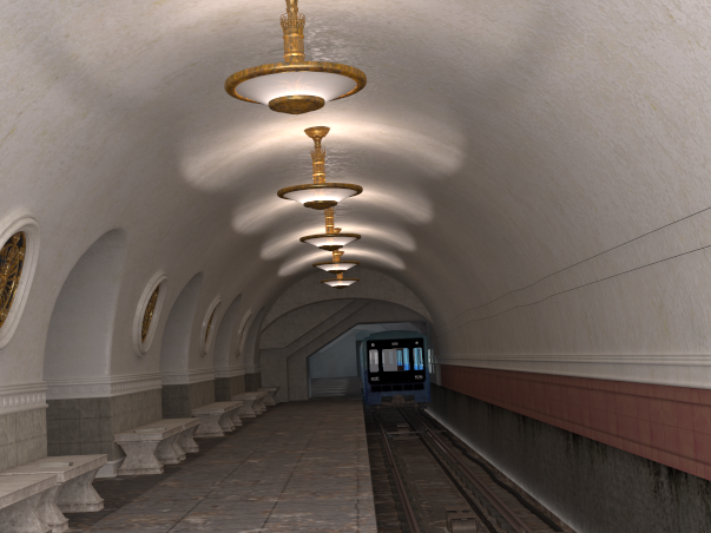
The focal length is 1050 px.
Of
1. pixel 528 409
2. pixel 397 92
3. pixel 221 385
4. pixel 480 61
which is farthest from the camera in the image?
pixel 221 385

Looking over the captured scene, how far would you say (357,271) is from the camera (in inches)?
1238

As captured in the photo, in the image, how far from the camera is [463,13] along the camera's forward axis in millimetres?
7633

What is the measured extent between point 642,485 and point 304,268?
63.2 feet

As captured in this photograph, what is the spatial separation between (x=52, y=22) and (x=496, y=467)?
15787 mm

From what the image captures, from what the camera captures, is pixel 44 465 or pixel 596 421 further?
pixel 596 421

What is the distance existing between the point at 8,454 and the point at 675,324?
565cm

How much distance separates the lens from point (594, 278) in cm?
1056

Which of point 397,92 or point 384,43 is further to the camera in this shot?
point 397,92

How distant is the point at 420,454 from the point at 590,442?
44.9 ft

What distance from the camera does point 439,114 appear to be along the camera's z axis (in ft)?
35.1

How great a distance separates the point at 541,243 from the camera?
12.2 m

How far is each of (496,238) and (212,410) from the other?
6.88 meters

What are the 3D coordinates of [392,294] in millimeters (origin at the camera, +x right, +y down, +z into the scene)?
(1089, 833, 31392)

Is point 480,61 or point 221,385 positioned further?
point 221,385

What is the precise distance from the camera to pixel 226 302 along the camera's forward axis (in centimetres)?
2201

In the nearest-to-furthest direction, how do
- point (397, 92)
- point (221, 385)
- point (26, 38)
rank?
point (26, 38)
point (397, 92)
point (221, 385)

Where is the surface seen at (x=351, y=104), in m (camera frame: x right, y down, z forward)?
(-0.04, -1.72, 11.13)

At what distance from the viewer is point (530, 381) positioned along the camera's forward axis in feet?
51.1

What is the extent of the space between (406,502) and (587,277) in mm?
5599

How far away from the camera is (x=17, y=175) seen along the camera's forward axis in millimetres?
7932

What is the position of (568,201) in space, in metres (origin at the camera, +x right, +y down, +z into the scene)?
(2.04, -0.62, 10.10)

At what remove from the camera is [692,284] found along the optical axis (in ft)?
25.4
